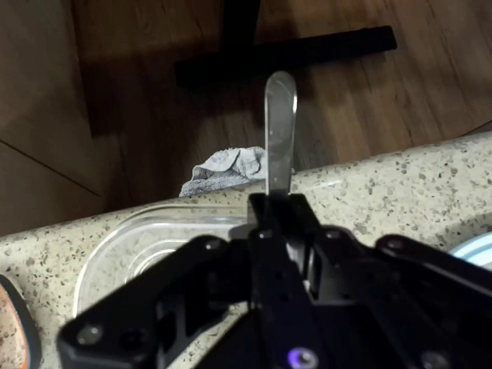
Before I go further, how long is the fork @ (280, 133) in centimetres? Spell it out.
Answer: five centimetres
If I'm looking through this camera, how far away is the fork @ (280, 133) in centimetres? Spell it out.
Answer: fifteen centimetres
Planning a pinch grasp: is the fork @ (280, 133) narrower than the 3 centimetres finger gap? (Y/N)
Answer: Y
